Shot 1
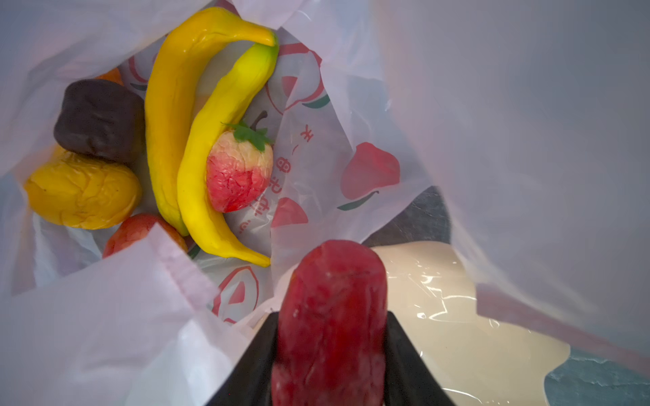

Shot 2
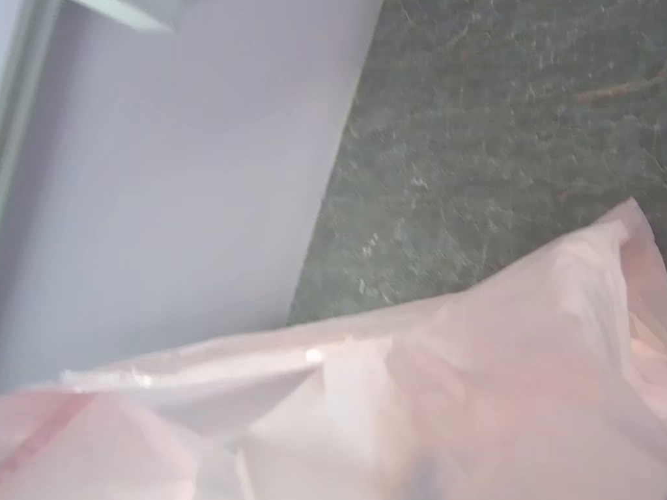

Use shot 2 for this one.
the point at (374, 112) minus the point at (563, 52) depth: 27 centimeters
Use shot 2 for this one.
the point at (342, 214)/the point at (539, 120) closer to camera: The point at (539, 120)
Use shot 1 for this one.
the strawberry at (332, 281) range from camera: 8 centimeters
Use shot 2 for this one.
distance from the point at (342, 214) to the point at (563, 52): 40 centimeters
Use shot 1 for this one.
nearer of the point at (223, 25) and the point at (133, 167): The point at (223, 25)
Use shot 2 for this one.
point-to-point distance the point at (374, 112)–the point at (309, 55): 16 centimeters
